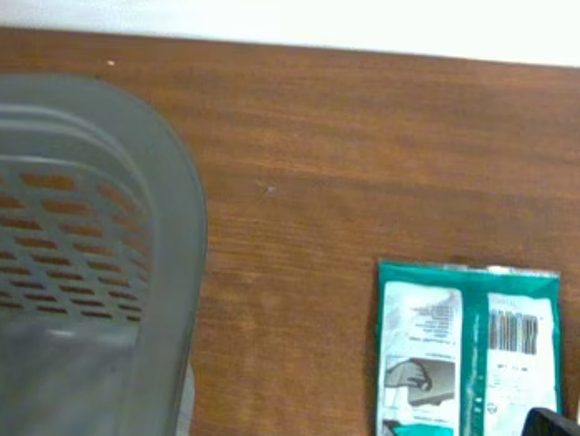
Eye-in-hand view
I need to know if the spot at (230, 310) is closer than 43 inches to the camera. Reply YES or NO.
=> YES
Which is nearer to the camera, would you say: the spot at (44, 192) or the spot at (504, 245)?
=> spot at (44, 192)
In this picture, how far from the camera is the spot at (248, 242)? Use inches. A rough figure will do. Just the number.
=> 19
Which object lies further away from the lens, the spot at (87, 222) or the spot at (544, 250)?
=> spot at (544, 250)
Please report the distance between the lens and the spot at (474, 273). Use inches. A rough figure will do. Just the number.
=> 18
